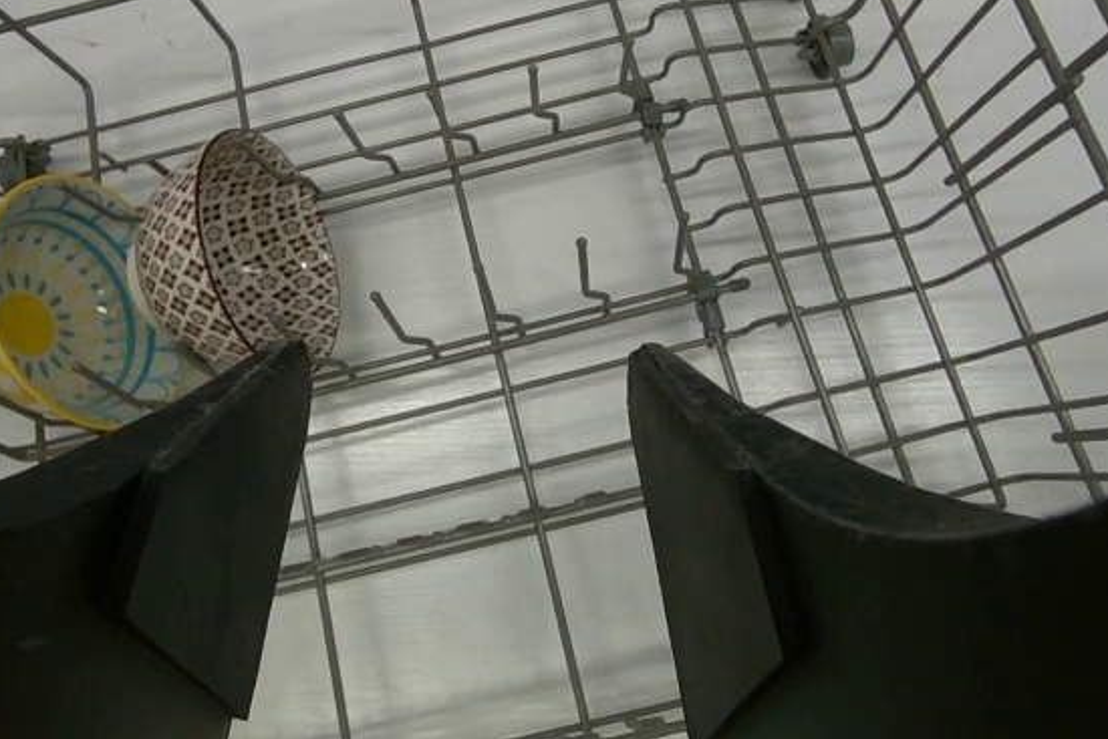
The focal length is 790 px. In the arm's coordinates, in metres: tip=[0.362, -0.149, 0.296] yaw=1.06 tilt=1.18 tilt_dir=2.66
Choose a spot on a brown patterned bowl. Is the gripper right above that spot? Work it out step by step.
Brown patterned bowl: pixel (236, 268)
Going straight down, the gripper lands at: (519, 448)
Error right in the picture ~ -0.144 m
Error up in the picture ~ 0.089 m
Picture right, in the arm's axes = (cos(yaw), sin(yaw)) = (cos(1.06), sin(1.06)) = (0.489, 0.872)
Picture up, in the arm's axes = (-sin(yaw), cos(yaw)) = (-0.872, 0.489)
Move = error right * picture right + error up * picture up = -0.144 * (0.489, 0.872) + 0.089 * (-0.872, 0.489) = (-0.148, -0.082) m
New position = tip + move = (0.362, -0.149) + (-0.148, -0.082) = (0.214, -0.231) m
Distance to move = sqrt((-0.148)**2 + (-0.082)**2) = 0.169 m
Lined up (within 0.02 m)? 0.169 >= 0.02, so no
